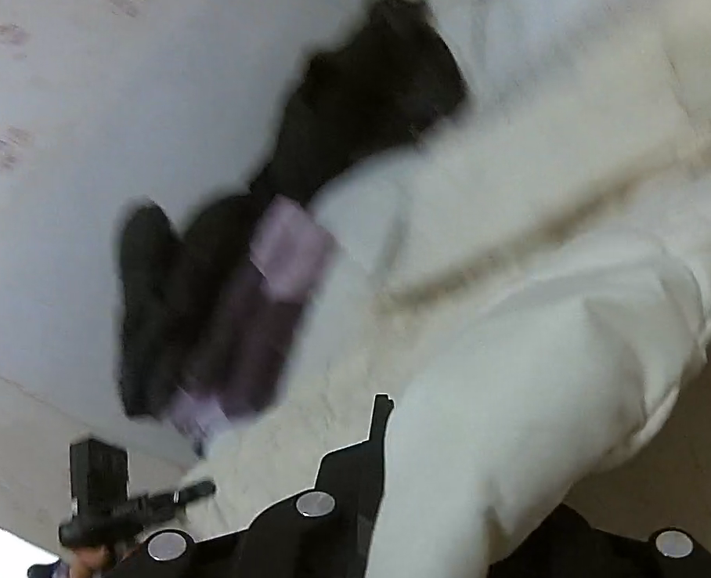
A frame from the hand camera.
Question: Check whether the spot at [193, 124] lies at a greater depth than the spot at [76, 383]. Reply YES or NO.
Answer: YES

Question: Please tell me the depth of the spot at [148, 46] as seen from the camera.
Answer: approx. 1090 mm

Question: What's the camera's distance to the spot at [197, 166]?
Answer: approx. 1124 mm

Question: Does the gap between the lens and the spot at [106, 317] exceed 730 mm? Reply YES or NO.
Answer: YES

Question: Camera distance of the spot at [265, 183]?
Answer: approx. 1056 mm

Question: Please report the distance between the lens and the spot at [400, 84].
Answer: approx. 884 mm

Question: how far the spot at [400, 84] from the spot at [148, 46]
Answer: approx. 728 mm

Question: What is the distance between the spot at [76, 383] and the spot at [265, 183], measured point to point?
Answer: approx. 614 mm

